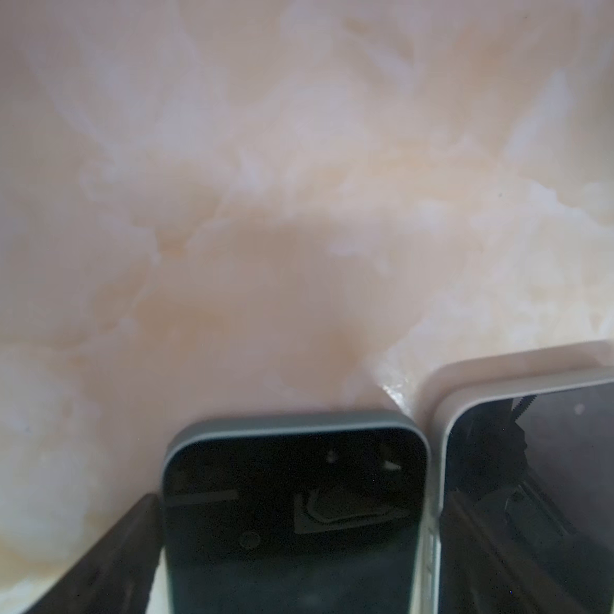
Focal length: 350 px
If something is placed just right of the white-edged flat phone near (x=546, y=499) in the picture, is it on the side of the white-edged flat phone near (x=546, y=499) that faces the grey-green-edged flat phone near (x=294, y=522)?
no
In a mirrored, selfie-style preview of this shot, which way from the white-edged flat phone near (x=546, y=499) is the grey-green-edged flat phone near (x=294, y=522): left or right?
right
